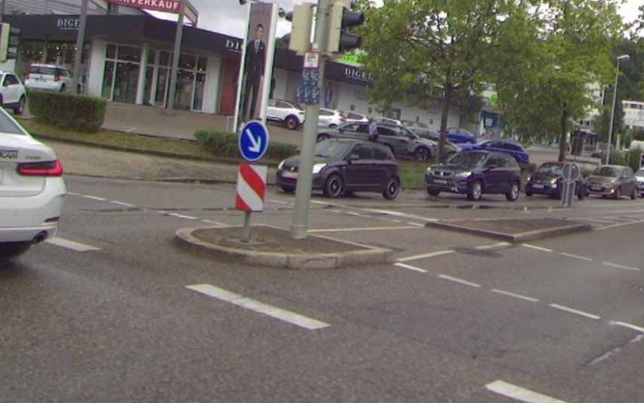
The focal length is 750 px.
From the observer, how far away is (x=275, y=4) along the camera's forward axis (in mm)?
28005

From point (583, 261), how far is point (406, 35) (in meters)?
18.8

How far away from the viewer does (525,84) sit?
1240 inches

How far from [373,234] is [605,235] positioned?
6.92 meters

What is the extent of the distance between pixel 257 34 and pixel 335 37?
20.5 m

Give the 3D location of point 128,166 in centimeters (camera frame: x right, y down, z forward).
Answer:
(-507, -95, 2167)

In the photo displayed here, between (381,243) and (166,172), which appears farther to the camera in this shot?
(166,172)

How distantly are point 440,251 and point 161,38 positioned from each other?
3279 cm

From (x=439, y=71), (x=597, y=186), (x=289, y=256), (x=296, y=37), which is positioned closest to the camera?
(x=289, y=256)

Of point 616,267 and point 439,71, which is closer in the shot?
point 616,267

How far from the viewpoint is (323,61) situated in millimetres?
9035

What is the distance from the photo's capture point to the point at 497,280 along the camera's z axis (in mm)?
8632

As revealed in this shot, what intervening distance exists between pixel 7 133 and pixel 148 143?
19.8 m

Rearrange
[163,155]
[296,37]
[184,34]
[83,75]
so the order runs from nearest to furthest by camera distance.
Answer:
1. [296,37]
2. [163,155]
3. [184,34]
4. [83,75]

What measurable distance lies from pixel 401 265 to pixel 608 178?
2781 cm

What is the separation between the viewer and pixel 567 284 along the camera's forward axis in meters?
8.94

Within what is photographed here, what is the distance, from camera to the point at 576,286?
8.90 metres

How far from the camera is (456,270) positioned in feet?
29.8

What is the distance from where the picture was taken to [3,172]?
5871mm

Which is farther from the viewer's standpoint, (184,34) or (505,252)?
(184,34)

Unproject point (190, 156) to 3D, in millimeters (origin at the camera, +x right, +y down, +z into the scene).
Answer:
(-4152, -1461, 25713)

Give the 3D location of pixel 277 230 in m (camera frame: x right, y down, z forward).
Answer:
(-0.53, 0.34, 10.02)

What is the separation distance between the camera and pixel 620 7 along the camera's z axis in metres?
33.8
